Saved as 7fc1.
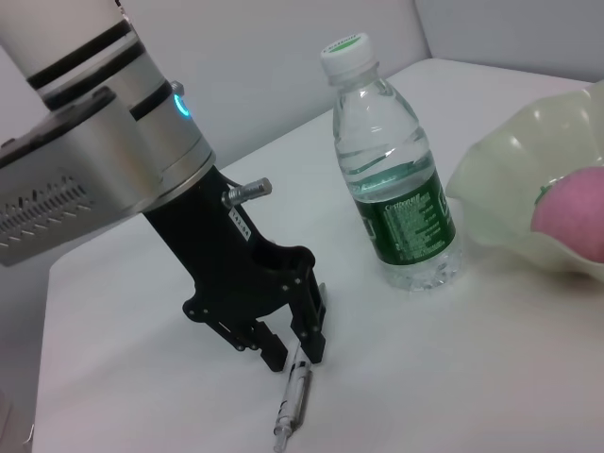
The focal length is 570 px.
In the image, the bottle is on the right.
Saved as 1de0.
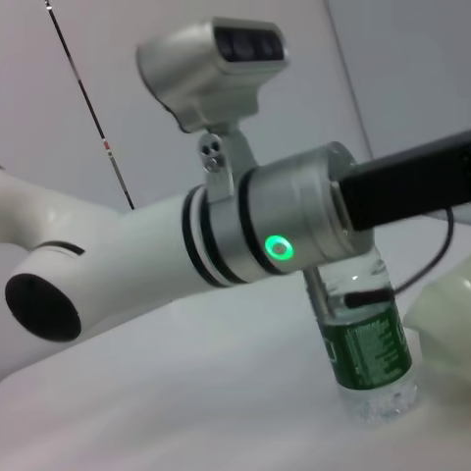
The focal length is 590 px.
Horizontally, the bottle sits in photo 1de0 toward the right.
